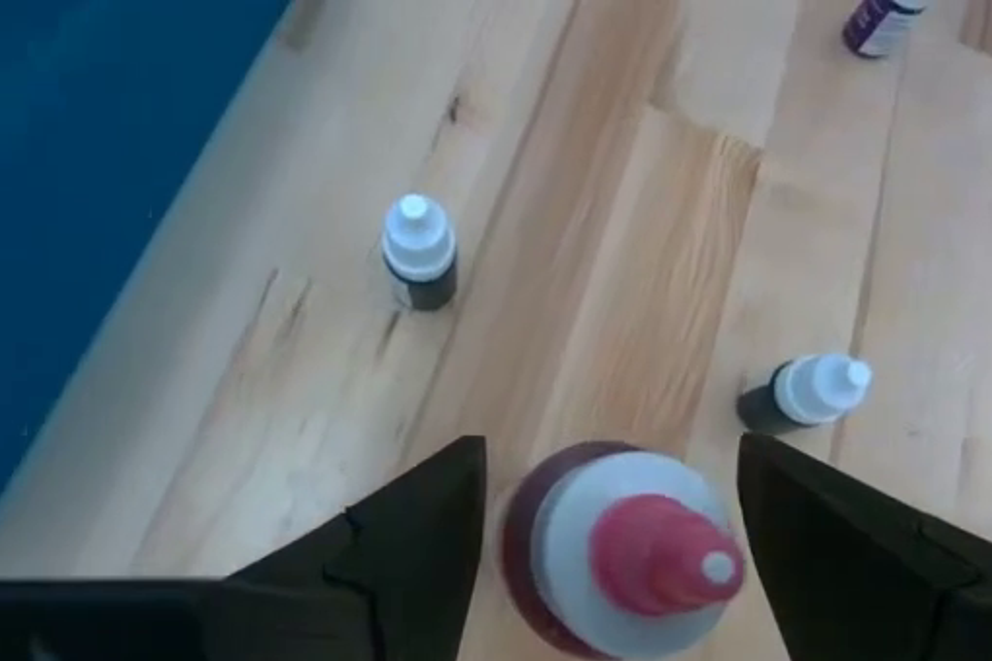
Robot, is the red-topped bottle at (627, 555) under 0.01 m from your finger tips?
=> no
